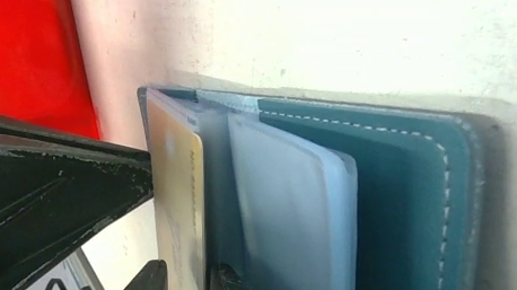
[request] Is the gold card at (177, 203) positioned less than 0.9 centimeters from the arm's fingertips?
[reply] no
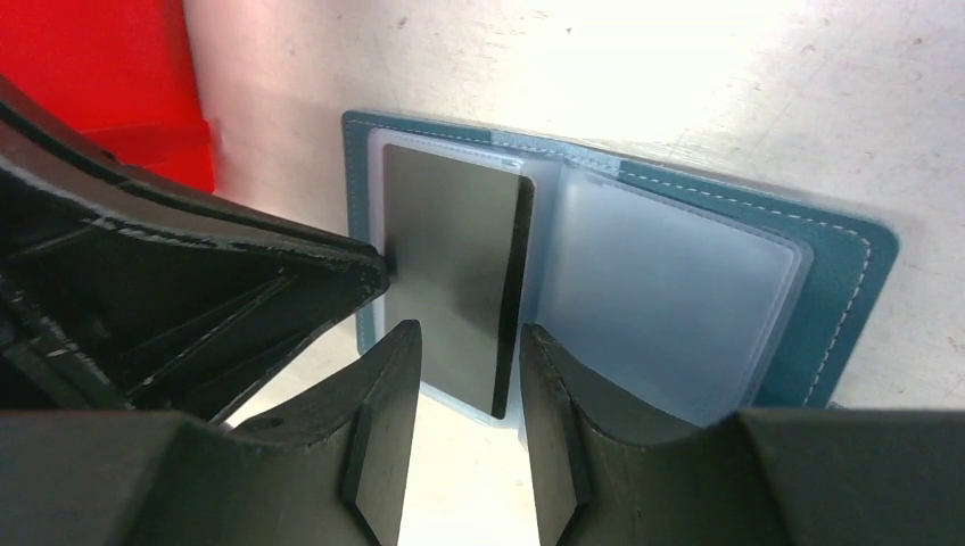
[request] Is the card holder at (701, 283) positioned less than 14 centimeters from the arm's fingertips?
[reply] yes
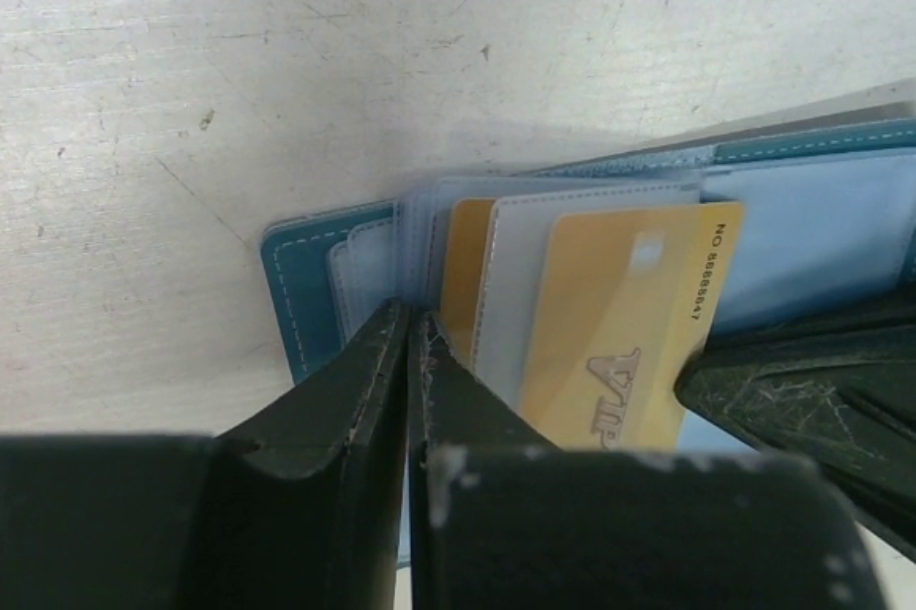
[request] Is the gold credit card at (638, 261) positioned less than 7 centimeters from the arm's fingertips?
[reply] yes
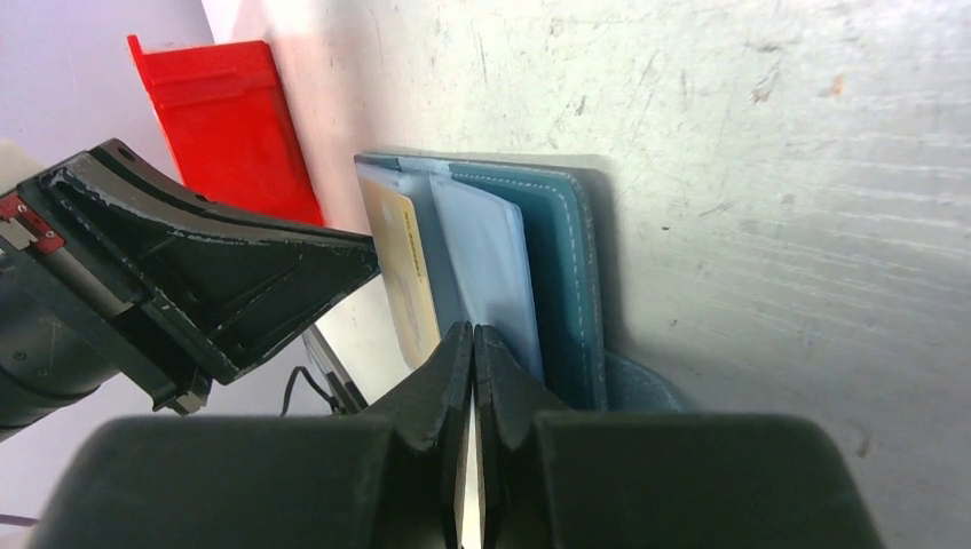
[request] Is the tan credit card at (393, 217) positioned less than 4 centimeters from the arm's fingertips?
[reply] no
